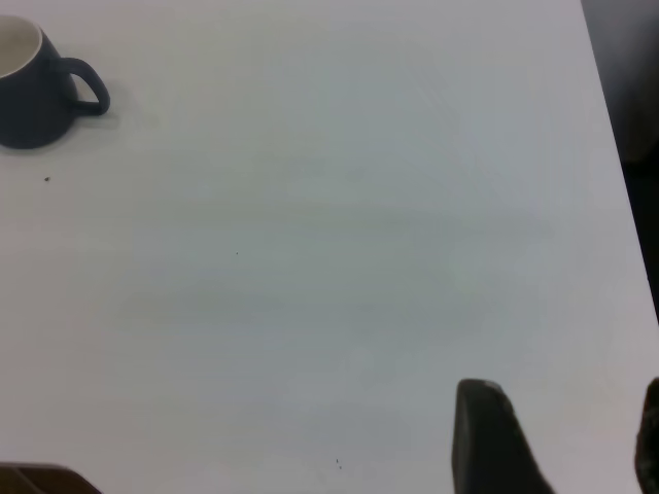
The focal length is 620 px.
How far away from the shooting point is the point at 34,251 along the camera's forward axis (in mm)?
534

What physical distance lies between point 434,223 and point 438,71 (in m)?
0.18

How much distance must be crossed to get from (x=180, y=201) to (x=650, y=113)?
766 mm

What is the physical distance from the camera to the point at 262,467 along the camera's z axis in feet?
1.49

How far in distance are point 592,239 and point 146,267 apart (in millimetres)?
384

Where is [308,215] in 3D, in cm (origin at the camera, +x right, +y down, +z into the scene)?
(-1.4, -3.3, 55.7)

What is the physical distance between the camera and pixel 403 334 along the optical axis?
50.3cm

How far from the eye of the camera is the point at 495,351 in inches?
19.63

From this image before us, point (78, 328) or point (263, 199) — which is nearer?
point (78, 328)

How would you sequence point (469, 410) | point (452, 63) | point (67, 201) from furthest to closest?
point (452, 63) > point (67, 201) > point (469, 410)

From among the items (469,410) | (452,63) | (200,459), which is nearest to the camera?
(469,410)

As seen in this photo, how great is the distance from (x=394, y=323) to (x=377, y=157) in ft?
0.55

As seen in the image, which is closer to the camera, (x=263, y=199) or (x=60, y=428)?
(x=60, y=428)

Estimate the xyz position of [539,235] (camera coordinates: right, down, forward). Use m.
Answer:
(0.188, -0.015, 0.551)

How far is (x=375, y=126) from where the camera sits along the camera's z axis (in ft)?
1.99

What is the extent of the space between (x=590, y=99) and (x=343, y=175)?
26.5 cm

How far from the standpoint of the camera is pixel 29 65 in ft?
1.68

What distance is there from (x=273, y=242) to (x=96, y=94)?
0.22 m

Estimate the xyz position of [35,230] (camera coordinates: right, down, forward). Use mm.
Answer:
(-248, -19, 544)

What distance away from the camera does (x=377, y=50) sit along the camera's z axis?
2.149 feet

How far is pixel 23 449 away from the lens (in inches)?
17.93

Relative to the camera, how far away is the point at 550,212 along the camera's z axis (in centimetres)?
56.3
